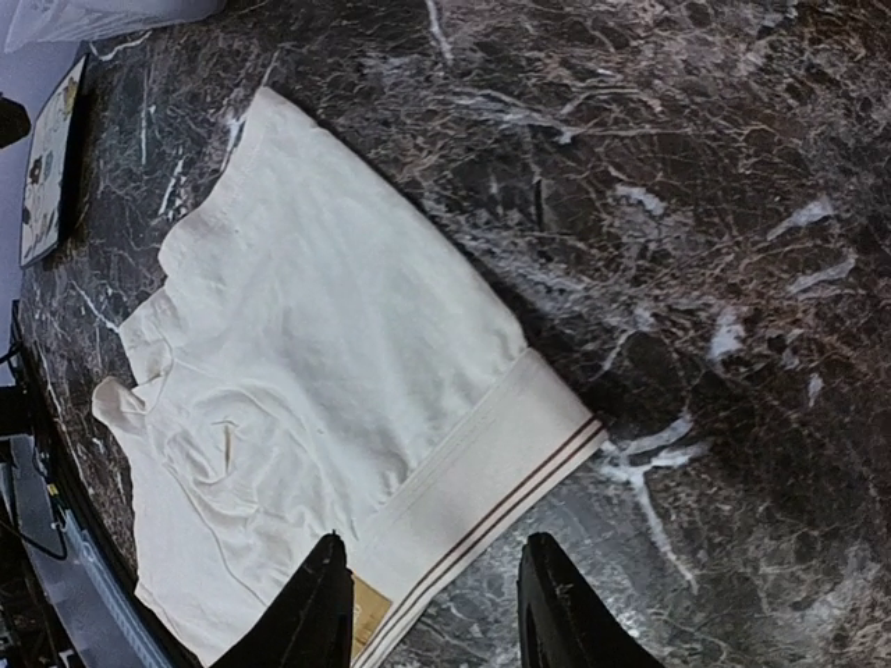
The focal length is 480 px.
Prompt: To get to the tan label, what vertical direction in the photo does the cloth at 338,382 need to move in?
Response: down

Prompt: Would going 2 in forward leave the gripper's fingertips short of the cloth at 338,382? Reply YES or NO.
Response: YES

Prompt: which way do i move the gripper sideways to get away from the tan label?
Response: right

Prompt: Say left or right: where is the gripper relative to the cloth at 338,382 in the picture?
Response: right

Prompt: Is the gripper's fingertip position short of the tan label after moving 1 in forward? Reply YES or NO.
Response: YES

